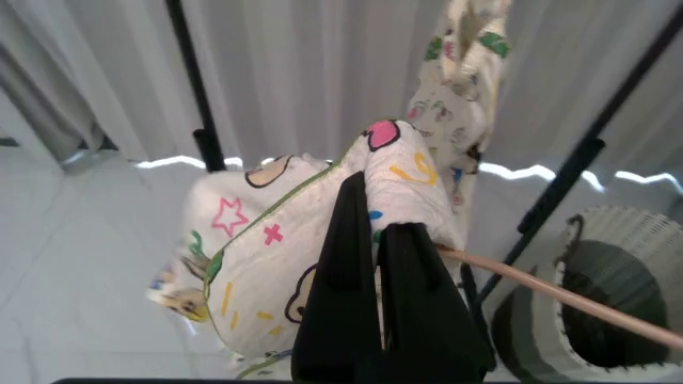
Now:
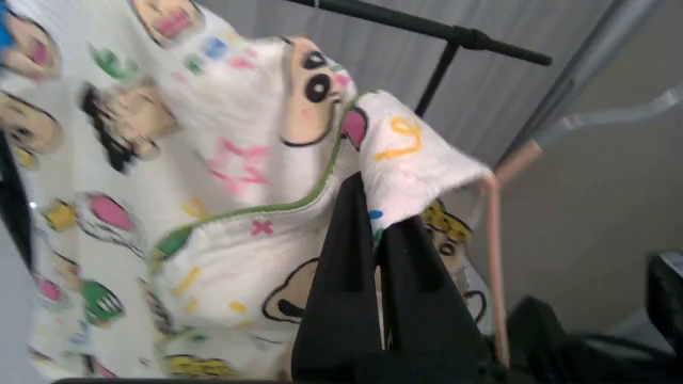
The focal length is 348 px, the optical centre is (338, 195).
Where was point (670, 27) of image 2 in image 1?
out of view
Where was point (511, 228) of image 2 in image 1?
out of view
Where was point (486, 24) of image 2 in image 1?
out of view
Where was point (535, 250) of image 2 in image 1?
out of view
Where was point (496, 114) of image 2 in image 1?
out of view
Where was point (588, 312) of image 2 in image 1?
out of view
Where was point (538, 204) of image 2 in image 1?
out of view
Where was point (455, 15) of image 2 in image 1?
out of view
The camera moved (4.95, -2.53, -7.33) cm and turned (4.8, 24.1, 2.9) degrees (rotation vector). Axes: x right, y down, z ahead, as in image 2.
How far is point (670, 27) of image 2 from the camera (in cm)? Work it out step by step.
Same point in image 1: out of view, so can't triangulate
Estimated depth ≈ 100.8 cm
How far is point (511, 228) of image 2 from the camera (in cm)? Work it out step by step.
Same point in image 1: out of view, so can't triangulate
Estimated depth ≈ 167.1 cm
